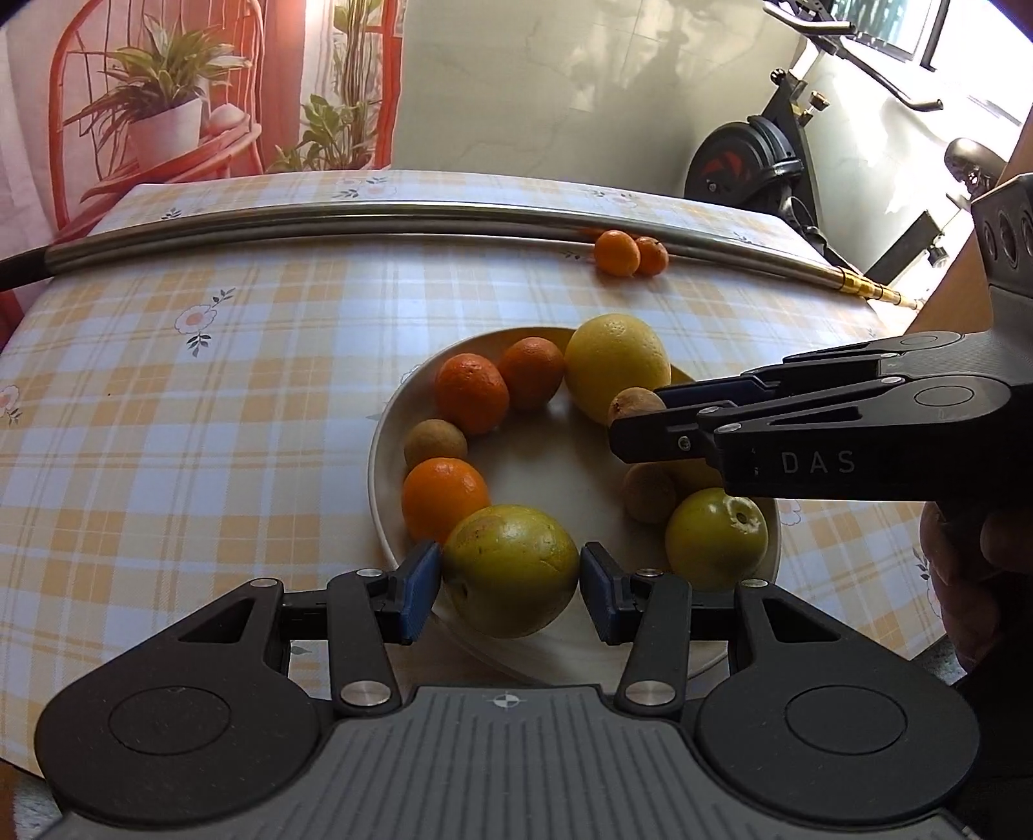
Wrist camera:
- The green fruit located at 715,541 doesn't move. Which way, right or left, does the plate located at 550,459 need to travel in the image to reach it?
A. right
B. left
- A. right
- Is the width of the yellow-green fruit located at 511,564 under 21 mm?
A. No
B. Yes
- A. No
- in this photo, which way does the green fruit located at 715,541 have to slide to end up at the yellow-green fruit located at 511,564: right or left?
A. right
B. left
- B. left
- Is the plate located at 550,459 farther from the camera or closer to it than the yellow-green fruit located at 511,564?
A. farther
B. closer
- A. farther
